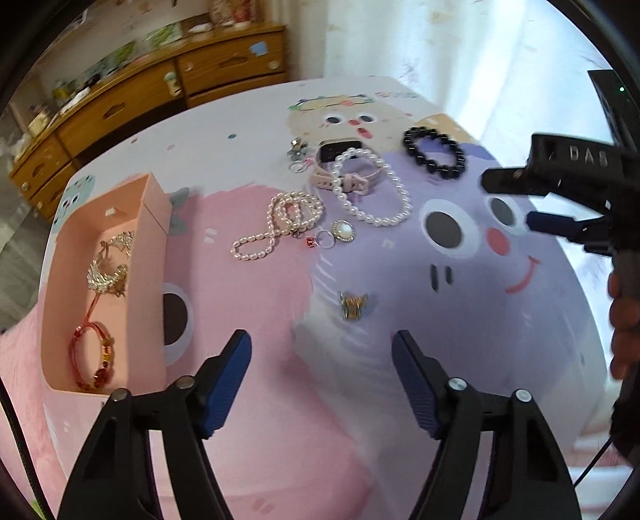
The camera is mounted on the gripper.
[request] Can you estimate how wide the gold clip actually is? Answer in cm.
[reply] 1.7 cm wide.
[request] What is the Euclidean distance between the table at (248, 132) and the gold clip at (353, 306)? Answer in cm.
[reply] It's about 24.2 cm.
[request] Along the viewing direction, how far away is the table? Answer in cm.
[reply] Approximately 26.0 cm.
